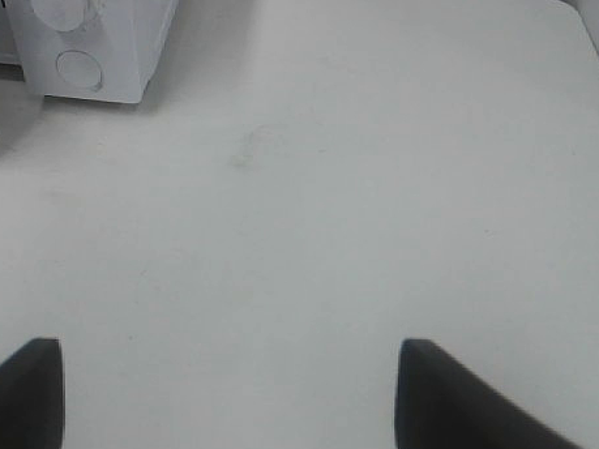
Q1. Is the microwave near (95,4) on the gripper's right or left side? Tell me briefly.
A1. Should be left.

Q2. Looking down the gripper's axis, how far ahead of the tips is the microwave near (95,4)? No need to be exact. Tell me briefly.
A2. Around 38 centimetres to go.

